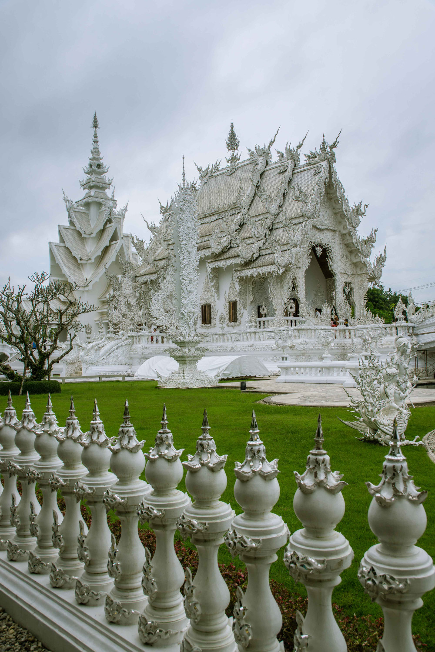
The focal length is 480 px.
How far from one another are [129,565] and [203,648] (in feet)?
1.68

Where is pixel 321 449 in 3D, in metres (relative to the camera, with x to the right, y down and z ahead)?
(0.30, 0.36, 1.42)

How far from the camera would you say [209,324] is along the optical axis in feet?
79.7

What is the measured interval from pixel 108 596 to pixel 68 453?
2.22ft

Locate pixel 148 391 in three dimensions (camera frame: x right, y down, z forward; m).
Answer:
(-1.85, 1.76, 12.96)

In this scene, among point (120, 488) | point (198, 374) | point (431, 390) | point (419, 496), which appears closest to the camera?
point (419, 496)

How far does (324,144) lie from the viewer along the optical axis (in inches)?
861

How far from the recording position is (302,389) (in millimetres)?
12391

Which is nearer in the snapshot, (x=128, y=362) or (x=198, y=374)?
(x=198, y=374)

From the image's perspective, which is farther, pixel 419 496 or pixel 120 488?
pixel 120 488

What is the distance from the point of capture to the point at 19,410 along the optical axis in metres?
9.03

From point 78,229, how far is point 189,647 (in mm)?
35196

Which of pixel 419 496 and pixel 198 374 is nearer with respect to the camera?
pixel 419 496

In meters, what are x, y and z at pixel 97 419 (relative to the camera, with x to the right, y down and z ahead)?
(-0.55, 0.43, 2.22)

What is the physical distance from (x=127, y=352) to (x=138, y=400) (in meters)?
12.4

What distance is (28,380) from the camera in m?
14.2

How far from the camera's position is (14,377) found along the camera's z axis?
15.4 m

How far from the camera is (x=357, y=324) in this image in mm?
21422

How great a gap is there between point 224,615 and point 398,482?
0.87 meters

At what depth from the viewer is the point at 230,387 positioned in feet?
46.0

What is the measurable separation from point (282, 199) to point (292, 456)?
19.8 m

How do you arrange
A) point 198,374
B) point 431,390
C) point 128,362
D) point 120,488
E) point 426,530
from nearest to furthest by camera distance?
point 120,488, point 426,530, point 431,390, point 198,374, point 128,362

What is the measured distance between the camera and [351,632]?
194 centimetres
